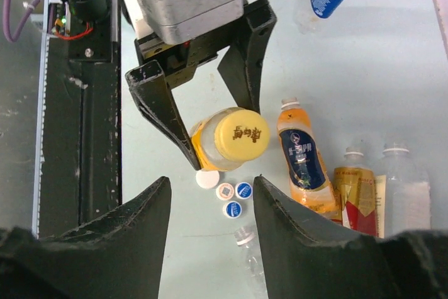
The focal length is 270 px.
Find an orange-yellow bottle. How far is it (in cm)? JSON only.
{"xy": [311, 188], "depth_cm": 43.7}
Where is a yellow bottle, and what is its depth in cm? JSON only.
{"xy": [229, 135], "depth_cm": 15.2}
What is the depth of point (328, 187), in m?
0.44
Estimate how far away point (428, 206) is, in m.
0.44
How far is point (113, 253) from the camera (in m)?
0.07
